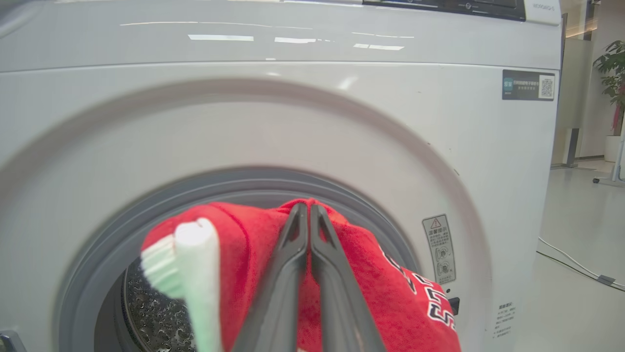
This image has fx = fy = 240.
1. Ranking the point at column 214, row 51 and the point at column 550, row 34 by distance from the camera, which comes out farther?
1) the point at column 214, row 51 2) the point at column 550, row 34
2
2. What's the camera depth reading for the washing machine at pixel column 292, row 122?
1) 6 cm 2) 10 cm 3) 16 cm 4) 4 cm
3
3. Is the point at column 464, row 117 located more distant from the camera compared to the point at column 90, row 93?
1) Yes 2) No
1
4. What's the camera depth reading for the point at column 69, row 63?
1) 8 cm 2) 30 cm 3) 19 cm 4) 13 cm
4
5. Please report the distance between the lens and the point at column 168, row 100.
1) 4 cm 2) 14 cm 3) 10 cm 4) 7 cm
2
